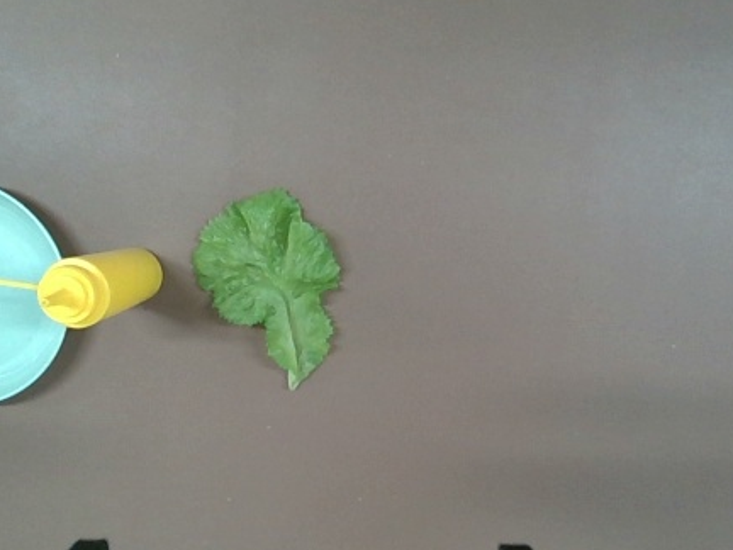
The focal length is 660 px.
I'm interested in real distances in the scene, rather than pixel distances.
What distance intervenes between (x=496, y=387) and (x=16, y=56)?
501 mm

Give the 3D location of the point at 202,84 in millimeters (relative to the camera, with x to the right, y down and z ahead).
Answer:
(-138, -160, 560)

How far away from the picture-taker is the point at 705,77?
0.56 m

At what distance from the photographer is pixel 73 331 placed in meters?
0.58

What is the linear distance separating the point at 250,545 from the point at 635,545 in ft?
1.18

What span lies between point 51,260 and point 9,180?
81 millimetres

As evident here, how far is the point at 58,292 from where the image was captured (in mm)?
420

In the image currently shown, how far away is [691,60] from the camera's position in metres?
0.56

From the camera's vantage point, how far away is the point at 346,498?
593 millimetres

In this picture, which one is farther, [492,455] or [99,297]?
[492,455]

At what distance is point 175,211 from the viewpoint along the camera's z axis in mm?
569

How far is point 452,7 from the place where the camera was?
1.824 ft

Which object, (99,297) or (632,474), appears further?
(632,474)

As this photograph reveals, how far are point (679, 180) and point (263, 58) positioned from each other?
0.37 metres

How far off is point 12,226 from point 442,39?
398mm

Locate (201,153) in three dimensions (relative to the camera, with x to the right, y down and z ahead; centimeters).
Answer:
(-14.1, -10.3, 56.5)

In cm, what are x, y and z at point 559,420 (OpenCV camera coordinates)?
(17.4, 13.1, 58.8)

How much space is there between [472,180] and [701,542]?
1.310 feet

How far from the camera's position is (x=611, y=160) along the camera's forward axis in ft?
1.86

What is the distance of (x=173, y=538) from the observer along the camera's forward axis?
1.957 feet
